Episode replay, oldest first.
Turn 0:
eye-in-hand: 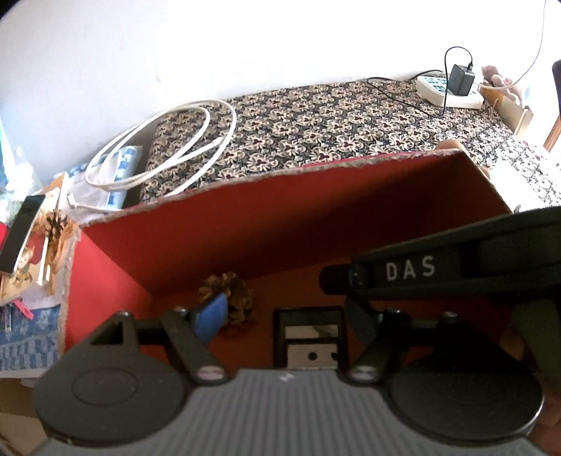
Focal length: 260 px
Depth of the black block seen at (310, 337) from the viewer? 19.7 cm
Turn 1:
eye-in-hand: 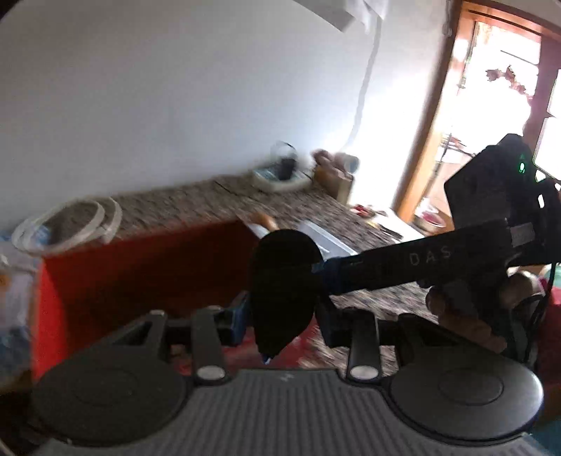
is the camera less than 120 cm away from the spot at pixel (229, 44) yes
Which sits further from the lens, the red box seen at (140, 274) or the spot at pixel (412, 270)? the red box seen at (140, 274)
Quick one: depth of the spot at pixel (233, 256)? 40.5 cm
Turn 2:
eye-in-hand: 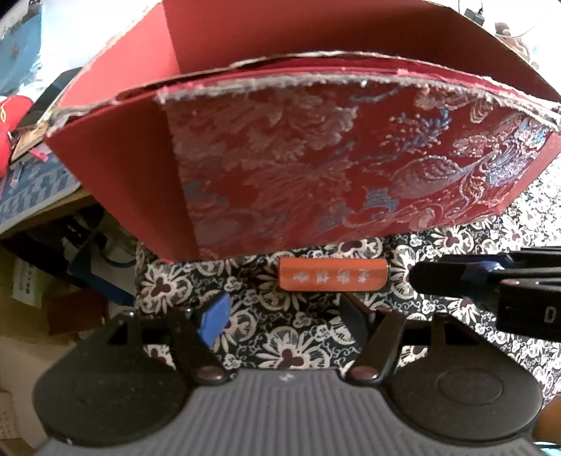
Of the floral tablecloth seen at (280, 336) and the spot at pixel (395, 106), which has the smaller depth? the spot at pixel (395, 106)
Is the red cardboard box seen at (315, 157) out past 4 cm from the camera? yes
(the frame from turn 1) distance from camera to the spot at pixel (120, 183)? 58.9 cm
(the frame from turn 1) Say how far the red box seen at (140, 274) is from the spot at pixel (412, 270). 34.4 cm
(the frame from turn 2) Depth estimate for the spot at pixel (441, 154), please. 9.7 cm
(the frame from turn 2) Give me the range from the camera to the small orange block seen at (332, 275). 15.5 cm
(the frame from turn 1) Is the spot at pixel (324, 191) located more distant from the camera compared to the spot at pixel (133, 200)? yes
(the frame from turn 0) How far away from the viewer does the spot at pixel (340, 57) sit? 45.6 cm
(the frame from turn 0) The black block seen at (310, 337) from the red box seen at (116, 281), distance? 16.4 cm
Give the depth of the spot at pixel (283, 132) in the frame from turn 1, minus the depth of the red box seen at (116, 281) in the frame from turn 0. 66.1 cm
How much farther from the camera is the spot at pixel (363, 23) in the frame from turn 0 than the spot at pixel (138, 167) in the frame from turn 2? 31.0 cm
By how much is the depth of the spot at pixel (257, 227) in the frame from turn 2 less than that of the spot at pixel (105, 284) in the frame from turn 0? 2.3 cm
